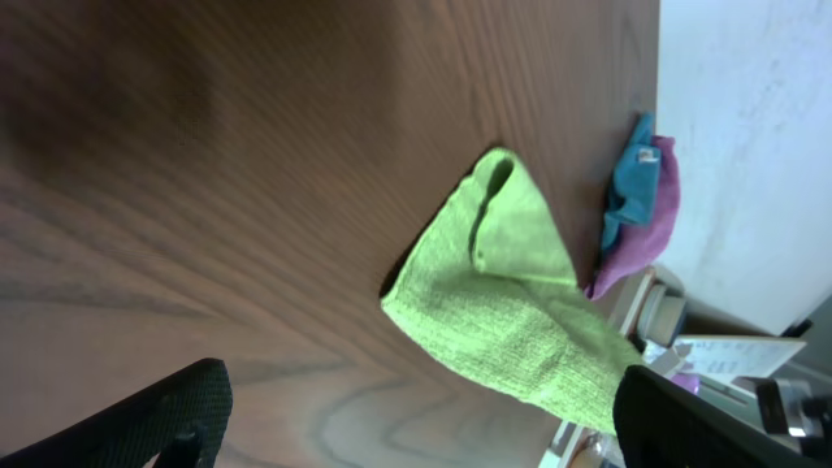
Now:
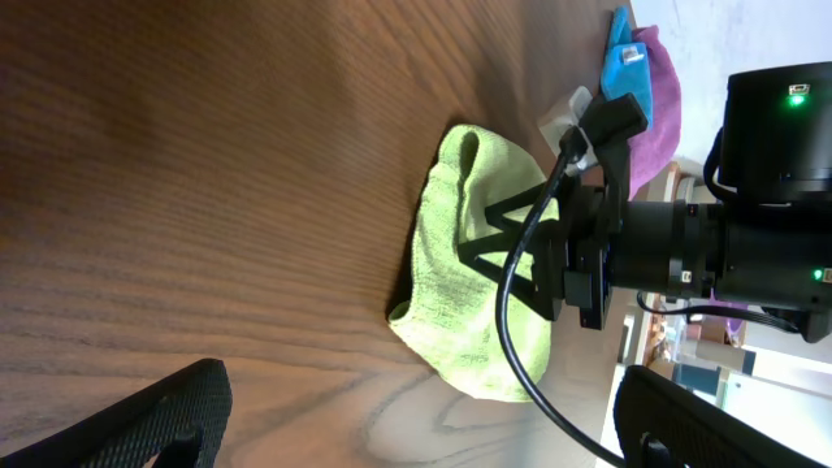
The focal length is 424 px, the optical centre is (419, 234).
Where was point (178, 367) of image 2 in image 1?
[203, 291]
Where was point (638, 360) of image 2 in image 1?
[572, 444]
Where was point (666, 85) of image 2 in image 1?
[669, 192]
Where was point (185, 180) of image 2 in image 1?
[270, 128]
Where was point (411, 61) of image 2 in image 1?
[473, 96]
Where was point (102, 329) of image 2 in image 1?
[159, 232]
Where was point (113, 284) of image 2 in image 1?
[183, 195]
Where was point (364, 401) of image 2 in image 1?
[336, 386]
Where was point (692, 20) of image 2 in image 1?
[704, 144]
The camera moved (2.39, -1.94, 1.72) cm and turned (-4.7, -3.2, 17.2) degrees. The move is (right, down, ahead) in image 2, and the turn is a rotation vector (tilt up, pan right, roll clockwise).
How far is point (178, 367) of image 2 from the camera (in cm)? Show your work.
Same point in image 1: (203, 291)
Lens distortion: small
Corrected for the turn = (203, 291) rotated by (4.7, 3.2, -17.2) degrees = (254, 311)
Parallax in x = 254 - 178 = 76 px
Pixels from centre = 254 - 419 = -165 px
Depth = (focal length · move right - pixels from centre · move ahead) / parallax = (424 · 2.39 - (-165) · 1.72) / 76 = (1013.36 - (-283.8)) / 76 = 1297.16 / 76 = 17.1 cm
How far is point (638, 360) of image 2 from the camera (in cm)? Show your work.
Same point in image 1: (572, 444)
Lens distortion: small
Corrected for the turn = (572, 444) rotated by (4.7, 3.2, -17.2) degrees = (644, 351)
Parallax in y = 351 - 360 = -9 px, too small to triangulate
Depth ≈ 115.7 cm
